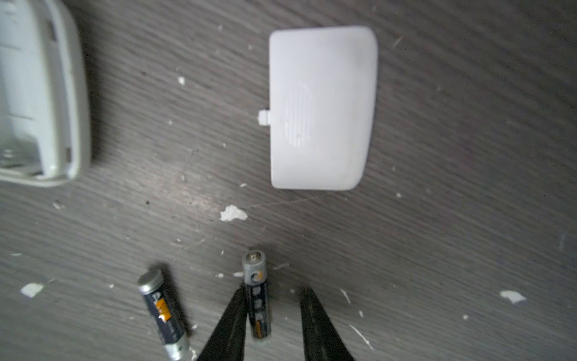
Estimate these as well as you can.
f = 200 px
- Measured from the gripper fingertips, where does the battery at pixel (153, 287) sit? Use inches and the camera axes x right, y down, z forward, and give x, y, z.
= (-2.0, -0.3, -0.3)
- Compute the offset of the black label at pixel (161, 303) from the fingertips (where they meet when closed) in the camera frame, x right, y down, z forward, in inches.
= (-1.9, 0.0, -0.2)
